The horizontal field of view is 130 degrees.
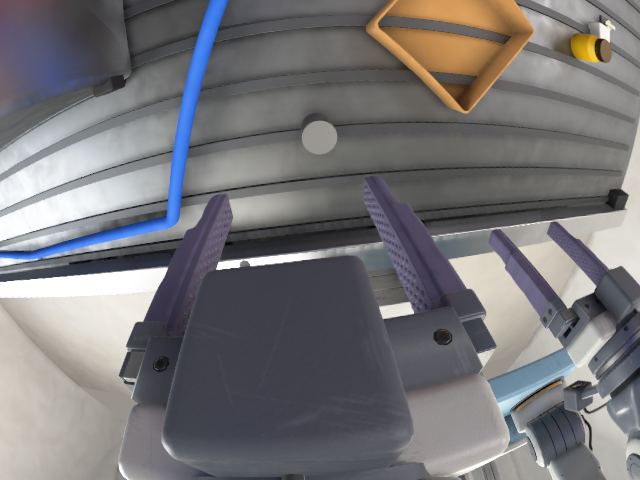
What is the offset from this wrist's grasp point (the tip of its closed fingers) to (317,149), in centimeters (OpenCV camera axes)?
(1.1, -8.7, 17.5)

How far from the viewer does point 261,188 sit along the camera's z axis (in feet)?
1.378

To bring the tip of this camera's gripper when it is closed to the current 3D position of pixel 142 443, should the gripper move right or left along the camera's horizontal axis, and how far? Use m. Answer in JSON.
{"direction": "left", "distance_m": 0.022}

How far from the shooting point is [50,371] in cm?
223.1

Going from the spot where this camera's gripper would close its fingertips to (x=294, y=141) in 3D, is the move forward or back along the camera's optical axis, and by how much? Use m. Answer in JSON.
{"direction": "forward", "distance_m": 0.224}

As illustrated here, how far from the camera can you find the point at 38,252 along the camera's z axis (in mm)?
412

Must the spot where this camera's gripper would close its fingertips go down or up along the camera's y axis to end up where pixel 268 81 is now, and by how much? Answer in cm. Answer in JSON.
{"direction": "up", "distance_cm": 18.4}

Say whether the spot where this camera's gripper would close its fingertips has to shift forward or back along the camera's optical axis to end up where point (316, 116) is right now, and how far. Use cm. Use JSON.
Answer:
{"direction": "forward", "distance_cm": 17.8}

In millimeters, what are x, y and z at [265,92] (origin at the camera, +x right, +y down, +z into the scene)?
(-75, -202, 345)

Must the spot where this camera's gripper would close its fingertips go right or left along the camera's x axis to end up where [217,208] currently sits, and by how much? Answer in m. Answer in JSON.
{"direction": "left", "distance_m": 0.041}

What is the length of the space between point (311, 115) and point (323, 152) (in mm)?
62

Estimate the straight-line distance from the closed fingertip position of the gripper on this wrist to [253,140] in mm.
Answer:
252

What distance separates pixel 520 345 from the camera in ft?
8.962

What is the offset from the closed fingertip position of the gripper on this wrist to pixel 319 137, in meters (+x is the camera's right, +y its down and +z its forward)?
(0.013, -0.100, 0.166)

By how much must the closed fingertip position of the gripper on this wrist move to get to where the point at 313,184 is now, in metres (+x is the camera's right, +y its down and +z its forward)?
(0.004, -0.059, 0.258)

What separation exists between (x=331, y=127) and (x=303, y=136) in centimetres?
3.6

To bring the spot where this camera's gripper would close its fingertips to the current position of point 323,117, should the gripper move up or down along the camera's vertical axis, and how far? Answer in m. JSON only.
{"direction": "up", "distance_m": 0.134}

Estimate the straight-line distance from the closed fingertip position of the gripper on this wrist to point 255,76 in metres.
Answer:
0.265

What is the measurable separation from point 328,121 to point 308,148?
0.043 metres

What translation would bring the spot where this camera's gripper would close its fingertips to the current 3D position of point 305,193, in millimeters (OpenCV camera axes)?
(-9, -48, 275)
